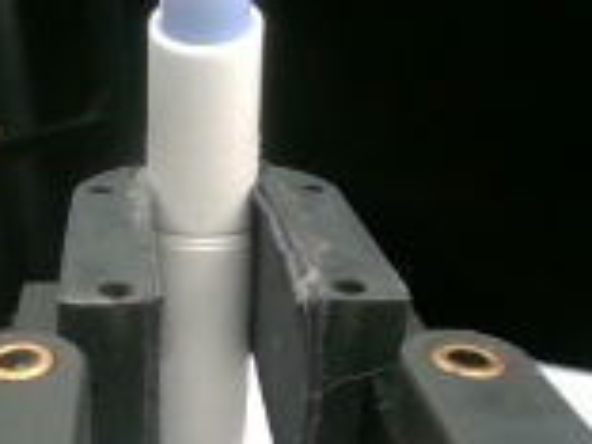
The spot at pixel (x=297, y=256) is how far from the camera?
Depth: 3.7 inches.
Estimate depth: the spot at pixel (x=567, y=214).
41.8 inches from the camera.
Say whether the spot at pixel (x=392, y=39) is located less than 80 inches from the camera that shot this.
Yep
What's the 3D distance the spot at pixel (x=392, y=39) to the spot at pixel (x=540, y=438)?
Best guess: 43.7 inches.
